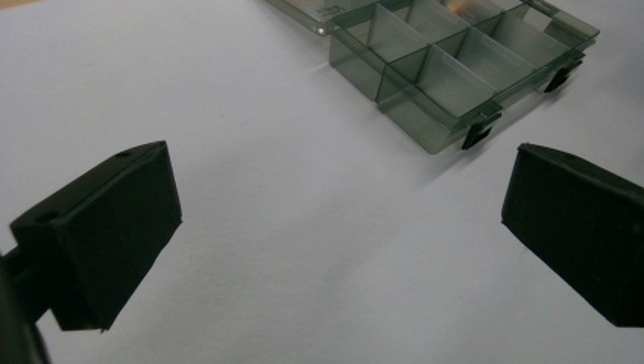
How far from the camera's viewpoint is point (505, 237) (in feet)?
0.696

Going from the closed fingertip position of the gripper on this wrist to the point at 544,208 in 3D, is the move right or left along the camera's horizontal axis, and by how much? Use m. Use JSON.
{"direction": "right", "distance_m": 0.049}

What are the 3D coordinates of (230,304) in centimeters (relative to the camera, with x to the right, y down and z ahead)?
(-4.9, 6.5, 17.4)

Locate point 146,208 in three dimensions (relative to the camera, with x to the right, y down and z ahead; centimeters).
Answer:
(-4.1, 0.6, 7.6)

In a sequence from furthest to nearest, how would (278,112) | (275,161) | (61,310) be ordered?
(278,112) → (275,161) → (61,310)

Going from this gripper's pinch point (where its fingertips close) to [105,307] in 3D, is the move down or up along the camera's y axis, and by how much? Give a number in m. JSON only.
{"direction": "down", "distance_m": 0.029}

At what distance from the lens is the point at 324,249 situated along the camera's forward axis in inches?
7.71

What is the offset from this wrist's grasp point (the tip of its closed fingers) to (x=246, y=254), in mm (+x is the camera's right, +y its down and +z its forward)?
(-48, 46, 82)

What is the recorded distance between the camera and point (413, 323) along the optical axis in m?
0.178

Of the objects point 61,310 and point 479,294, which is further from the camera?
point 479,294

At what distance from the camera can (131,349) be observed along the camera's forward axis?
0.157 meters

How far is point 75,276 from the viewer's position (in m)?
0.058

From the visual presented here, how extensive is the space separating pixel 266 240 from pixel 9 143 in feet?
0.593

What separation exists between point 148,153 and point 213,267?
0.394ft

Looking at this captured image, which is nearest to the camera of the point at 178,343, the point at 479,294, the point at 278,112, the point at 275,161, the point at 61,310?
the point at 61,310

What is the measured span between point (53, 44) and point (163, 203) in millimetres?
284

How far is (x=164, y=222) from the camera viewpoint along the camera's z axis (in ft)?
0.273

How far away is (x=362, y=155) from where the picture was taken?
0.782 ft

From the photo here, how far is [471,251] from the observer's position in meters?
0.205

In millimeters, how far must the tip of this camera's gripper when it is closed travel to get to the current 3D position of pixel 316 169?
120

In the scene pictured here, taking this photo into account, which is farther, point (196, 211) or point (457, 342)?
point (196, 211)

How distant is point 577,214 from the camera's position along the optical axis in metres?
0.071

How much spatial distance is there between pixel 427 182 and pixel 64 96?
0.886 feet

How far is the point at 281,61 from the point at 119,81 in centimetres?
12.9

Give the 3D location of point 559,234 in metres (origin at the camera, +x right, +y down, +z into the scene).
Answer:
(0.055, 0.012, 0.076)

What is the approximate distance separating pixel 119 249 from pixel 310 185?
0.156 meters

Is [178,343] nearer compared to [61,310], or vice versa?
[61,310]
